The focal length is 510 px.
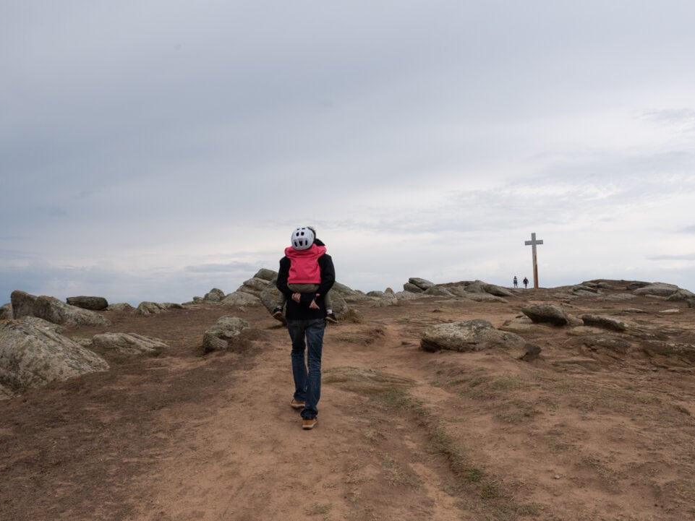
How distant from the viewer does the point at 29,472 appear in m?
6.67

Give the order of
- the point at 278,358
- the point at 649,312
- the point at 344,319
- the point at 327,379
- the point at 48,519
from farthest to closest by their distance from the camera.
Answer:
the point at 649,312 > the point at 344,319 > the point at 278,358 > the point at 327,379 > the point at 48,519

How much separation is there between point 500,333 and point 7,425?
11206mm

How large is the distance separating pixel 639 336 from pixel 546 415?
9.67 metres

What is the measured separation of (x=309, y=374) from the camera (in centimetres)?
781

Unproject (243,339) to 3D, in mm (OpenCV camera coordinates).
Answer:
(-3068, 2349, 14940)

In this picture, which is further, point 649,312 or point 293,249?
point 649,312

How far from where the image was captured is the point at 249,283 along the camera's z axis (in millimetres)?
34581

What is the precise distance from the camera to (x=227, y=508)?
5545mm

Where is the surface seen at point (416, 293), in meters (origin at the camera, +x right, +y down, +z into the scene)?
(5.57, 2.63, 40.88)

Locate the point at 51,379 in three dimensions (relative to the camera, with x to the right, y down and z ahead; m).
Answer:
(-6.43, 2.58, 11.00)

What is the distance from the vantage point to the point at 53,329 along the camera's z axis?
1475 cm

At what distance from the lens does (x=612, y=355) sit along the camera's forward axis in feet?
45.8

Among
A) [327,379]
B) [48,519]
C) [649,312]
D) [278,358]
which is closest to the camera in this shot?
[48,519]

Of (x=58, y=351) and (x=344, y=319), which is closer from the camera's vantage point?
(x=58, y=351)

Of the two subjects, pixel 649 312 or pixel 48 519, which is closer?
pixel 48 519

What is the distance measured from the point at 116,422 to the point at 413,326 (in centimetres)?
1336

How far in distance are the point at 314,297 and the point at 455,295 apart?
99.6 ft

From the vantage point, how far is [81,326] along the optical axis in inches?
829

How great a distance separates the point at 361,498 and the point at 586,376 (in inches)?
321

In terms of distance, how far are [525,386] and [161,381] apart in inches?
309

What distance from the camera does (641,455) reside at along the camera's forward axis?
20.7 ft

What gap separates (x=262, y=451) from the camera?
6968mm
